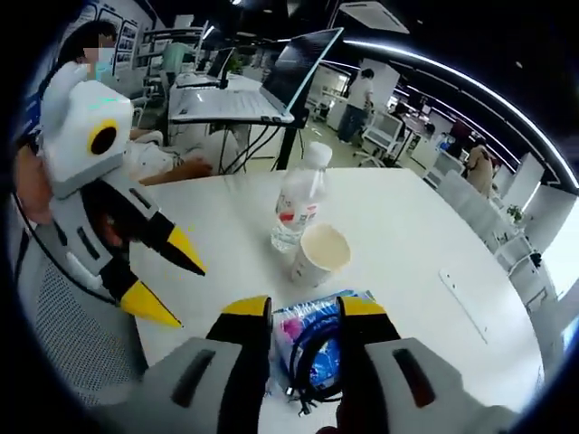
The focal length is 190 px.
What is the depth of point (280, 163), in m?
0.626
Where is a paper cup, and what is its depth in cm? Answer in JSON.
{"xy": [322, 255], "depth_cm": 22.5}
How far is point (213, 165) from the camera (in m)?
0.715
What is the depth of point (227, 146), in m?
0.788
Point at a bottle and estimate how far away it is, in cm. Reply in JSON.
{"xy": [304, 187], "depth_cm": 22.9}
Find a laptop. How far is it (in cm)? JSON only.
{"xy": [266, 104], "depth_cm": 43.0}
